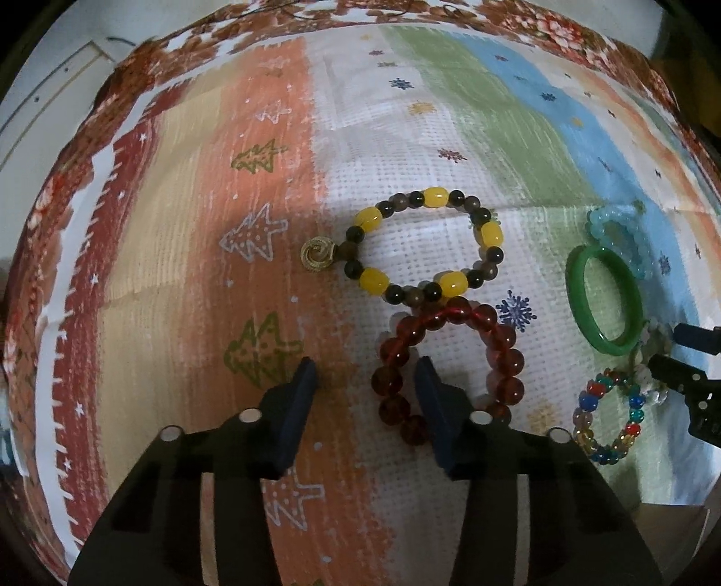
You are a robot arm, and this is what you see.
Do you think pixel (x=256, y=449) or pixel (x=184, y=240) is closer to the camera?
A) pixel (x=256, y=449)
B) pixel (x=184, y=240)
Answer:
A
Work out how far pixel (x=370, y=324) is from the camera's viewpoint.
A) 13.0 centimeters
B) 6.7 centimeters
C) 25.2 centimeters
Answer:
A
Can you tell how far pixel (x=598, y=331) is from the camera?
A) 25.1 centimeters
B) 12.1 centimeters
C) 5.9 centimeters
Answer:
B
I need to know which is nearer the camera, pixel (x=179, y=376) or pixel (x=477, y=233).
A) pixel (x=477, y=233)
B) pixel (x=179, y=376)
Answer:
B
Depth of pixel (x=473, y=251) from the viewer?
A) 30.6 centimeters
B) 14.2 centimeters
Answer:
B
